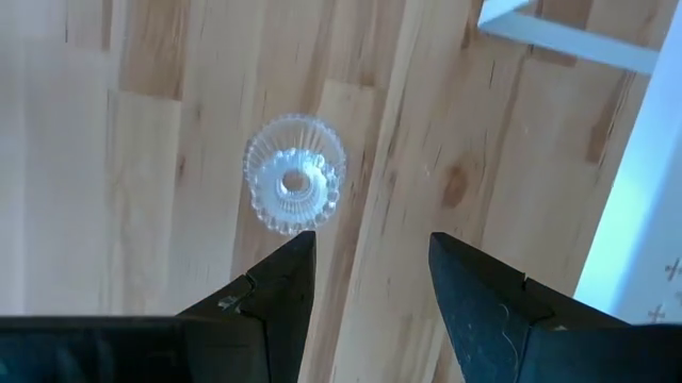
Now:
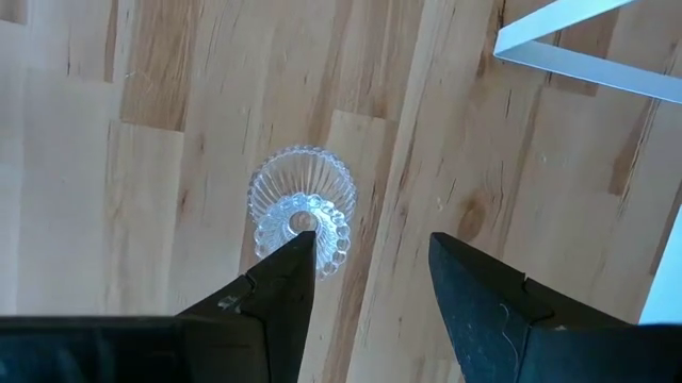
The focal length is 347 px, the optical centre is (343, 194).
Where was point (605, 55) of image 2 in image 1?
[585, 27]
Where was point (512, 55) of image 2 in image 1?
[495, 26]
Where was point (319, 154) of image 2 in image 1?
[310, 122]
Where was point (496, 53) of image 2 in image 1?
[480, 24]
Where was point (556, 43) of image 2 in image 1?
[538, 14]
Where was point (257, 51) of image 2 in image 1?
[250, 21]
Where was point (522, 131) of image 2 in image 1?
[505, 100]
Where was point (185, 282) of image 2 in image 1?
[185, 245]
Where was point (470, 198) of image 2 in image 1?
[455, 164]
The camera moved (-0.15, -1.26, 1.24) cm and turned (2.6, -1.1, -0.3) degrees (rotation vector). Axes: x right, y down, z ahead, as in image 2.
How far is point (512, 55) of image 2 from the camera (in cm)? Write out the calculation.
Match in image 1: (495, 26)
Lens distortion: small
Without the rotation = (495, 26) rotated by (-2.6, 1.1, 0.3) degrees = (501, 44)
Parallax in x = 501 − 512 = -11 px
Pixels from centre = 501 − 343 = 158 px
Depth = (focal length × move right − pixels from centre × move ahead) ÷ parallax = (347 × (-0.15) − 158 × 1.24) ÷ (-11) = (-52.05 − 195.92) ÷ (-11) = -247.97 ÷ (-11) = 22.5 cm
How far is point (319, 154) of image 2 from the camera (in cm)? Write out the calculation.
Match in image 1: (310, 122)
Lens distortion: small
Without the rotation = (310, 122) rotated by (-2.6, 1.1, 0.3) degrees = (317, 138)
Parallax in y = 138 − 154 = -16 px
Pixels from centre = 138 − 194 = -56 px
Depth = (focal length × move down − pixels from centre × move ahead) ÷ parallax = (347 × (-1.26) − (-56) × 1.24) ÷ (-16) = (-437.22 − (-69.44)) ÷ (-16) = -367.78 ÷ (-16) = 23.0 cm
